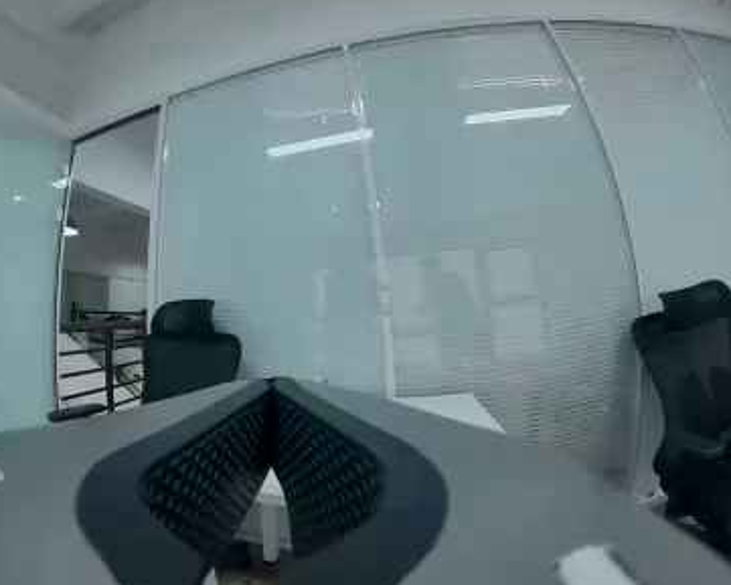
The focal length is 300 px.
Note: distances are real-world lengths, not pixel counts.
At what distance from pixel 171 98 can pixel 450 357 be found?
77.94 inches

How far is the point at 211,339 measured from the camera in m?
1.130

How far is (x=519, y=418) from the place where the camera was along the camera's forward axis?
3.907ft

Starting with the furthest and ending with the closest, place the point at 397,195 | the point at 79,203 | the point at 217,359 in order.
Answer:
the point at 79,203, the point at 397,195, the point at 217,359

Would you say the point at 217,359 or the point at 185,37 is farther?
the point at 185,37

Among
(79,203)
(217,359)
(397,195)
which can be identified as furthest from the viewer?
(79,203)

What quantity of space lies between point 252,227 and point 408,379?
907 mm

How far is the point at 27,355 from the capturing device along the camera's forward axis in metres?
1.160

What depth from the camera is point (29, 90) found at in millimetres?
1022

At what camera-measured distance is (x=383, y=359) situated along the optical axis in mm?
1228

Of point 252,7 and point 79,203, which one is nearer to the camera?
point 252,7

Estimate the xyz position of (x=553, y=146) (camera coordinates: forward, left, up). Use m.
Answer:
(1.205, -0.851, 0.581)

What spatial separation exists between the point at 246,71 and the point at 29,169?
158.7cm

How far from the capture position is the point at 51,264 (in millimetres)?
1316

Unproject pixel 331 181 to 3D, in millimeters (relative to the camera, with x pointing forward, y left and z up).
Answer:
(1251, 135, 475)

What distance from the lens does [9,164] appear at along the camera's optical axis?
924 millimetres

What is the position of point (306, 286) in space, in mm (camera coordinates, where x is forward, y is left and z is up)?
(1250, 238, 22)

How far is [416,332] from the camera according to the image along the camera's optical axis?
3.997 feet

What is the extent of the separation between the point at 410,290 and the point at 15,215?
227.5 cm

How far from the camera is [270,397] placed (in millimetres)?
103

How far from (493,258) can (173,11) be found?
2616 millimetres

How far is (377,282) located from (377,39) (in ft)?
3.968
